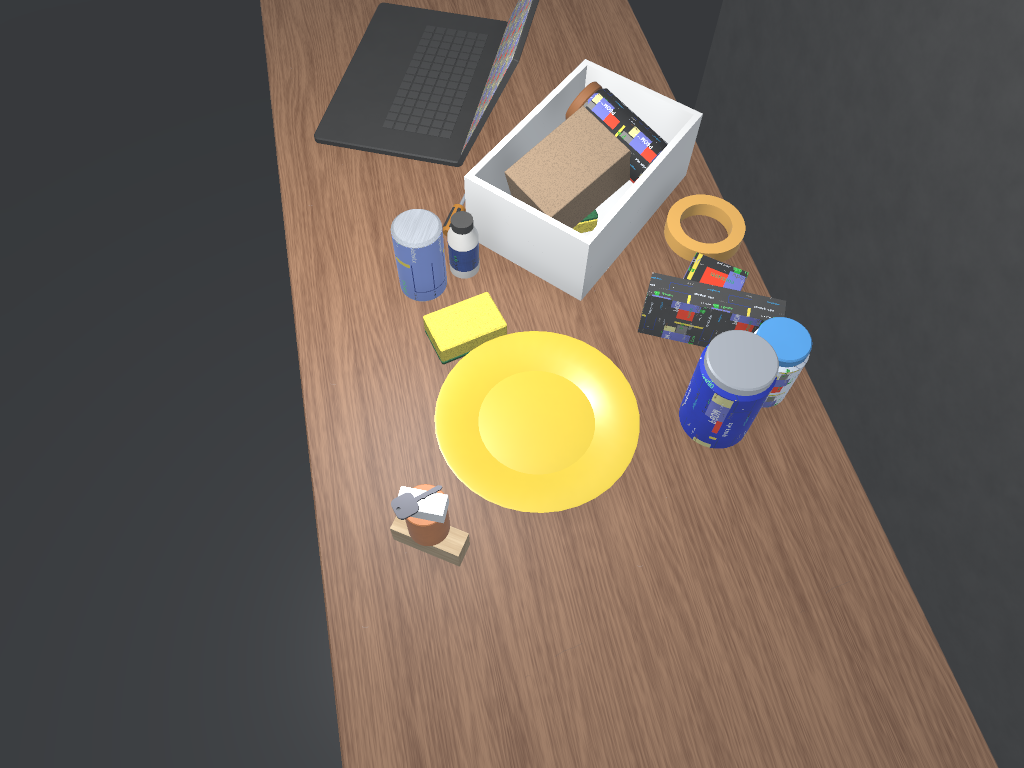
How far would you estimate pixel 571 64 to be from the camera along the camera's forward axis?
136.2 cm

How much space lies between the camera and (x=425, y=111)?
1.279 meters

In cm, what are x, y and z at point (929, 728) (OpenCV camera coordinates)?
(44.0, 36.3, 83.3)

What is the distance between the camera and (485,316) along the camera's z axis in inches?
41.31

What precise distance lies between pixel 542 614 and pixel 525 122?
0.668 m

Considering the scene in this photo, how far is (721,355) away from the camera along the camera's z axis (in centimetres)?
89.1

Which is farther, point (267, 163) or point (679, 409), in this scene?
point (267, 163)

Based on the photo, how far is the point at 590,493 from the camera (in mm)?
945

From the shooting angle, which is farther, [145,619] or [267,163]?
[267,163]

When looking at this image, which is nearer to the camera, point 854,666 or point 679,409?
point 854,666

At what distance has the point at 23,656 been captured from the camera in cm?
154.5

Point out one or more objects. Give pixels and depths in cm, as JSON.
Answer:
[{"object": "laptop", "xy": [424, 82], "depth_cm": 131.6}, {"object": "plate", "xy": [537, 421], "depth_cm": 100.6}]

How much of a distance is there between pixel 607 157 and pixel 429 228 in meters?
0.261

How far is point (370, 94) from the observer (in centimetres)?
129.9

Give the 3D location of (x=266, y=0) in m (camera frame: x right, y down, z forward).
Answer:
(-0.447, -0.698, 1.440)

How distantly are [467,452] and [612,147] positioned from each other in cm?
45.4

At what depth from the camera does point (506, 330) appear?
3.458ft

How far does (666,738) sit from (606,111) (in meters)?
0.801
